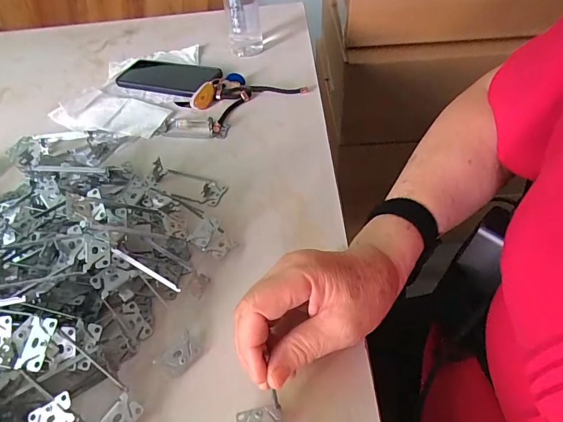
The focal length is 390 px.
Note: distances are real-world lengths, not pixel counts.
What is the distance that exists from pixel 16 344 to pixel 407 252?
294mm

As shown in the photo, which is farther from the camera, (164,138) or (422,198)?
(164,138)

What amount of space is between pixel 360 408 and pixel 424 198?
17.3cm

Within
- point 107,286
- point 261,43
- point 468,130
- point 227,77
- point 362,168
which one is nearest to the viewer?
point 107,286

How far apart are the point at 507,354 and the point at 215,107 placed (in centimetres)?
45.0

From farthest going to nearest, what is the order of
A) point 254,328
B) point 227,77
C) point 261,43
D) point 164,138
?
point 261,43
point 227,77
point 164,138
point 254,328

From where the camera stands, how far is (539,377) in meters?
0.214

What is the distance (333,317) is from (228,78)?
420mm

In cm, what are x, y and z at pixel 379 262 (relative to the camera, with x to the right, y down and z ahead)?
(7.2, 3.8, 28.8)

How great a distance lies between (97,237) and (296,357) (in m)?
0.188

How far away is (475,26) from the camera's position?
78.4cm

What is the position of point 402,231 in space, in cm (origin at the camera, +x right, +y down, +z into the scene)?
(9.6, 1.6, 31.2)

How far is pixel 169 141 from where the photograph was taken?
50.2 centimetres

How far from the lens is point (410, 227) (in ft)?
1.031

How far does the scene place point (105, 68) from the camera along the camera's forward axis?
0.654 meters

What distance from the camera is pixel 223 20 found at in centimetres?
70.4

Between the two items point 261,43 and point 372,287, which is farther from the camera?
point 261,43

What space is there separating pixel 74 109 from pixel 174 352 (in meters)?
0.415

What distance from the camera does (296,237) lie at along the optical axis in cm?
39.4

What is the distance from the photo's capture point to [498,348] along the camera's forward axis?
0.926ft

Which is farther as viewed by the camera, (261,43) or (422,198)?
(261,43)

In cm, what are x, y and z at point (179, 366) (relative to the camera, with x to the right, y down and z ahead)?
(-8.1, 12.4, 30.2)

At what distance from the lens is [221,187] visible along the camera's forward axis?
44.1 centimetres
